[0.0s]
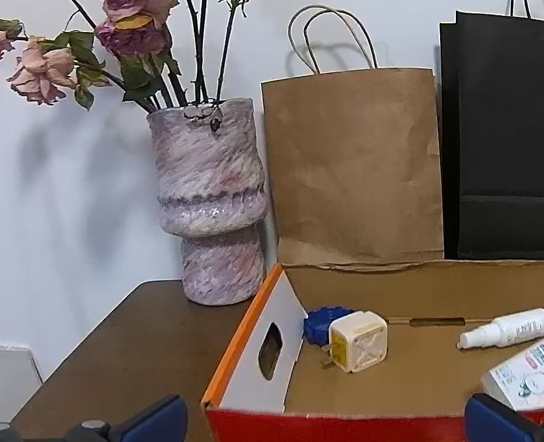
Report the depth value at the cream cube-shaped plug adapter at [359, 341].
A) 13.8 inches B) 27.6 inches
A)

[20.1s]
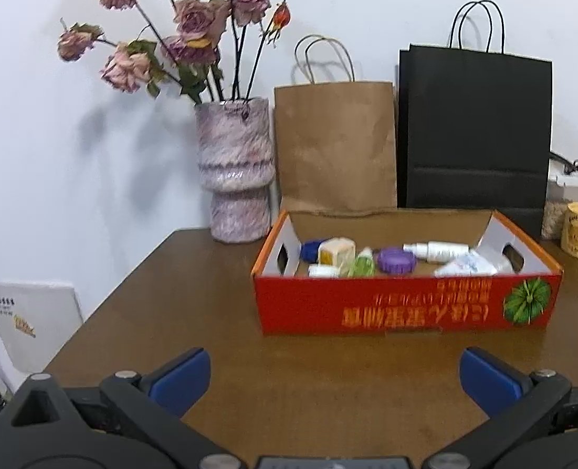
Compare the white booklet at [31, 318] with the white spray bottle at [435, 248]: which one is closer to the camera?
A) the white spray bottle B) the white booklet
A)

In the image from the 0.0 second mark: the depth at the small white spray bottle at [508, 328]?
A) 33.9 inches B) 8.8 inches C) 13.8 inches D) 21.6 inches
C)

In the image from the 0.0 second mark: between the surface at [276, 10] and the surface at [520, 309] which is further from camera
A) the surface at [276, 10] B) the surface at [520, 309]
A)

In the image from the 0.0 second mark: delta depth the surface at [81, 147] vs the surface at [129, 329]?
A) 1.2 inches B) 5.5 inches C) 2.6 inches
B)

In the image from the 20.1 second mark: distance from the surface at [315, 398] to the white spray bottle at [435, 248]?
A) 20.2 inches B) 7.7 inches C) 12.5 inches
C)

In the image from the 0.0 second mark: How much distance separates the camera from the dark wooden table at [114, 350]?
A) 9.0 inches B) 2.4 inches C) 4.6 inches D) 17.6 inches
D)

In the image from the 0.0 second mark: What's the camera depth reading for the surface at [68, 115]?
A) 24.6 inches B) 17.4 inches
A)

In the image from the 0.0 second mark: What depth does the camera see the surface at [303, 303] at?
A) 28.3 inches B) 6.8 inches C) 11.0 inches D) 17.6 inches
D)

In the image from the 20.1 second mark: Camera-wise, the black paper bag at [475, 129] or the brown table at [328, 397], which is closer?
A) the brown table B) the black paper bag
A)

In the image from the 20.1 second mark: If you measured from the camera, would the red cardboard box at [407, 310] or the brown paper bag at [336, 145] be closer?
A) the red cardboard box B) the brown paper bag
A)

